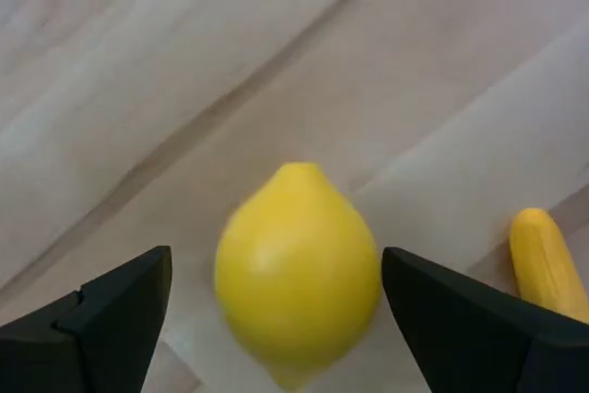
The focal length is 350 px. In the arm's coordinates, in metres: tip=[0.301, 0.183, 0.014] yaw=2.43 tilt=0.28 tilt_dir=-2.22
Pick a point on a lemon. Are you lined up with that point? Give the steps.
Lemon: pixel (297, 272)
Where the gripper would land: (279, 261)
Offset right in the image ~ 0.002 m
Offset up in the image ~ 0.002 m
Image right, in the arm's axes = (cos(yaw), sin(yaw)) = (cos(2.43), sin(2.43)) = (-0.757, 0.653)
Image up, in the arm's axes = (-sin(yaw), cos(yaw)) = (-0.653, -0.757)
Move = offset right * image right + offset up * image up = 0.002 * (-0.757, 0.653) + 0.002 * (-0.653, -0.757) = (-0.003, 0.000) m
Goal = tip + move = (0.301, 0.183) + (-0.003, 0.000) = (0.298, 0.183) m
Length of the move = sqrt((-0.003)**2 + 0.000**2) = 0.003 m
Lined up (within 0.02 m)? 0.003 < 0.02, so yes
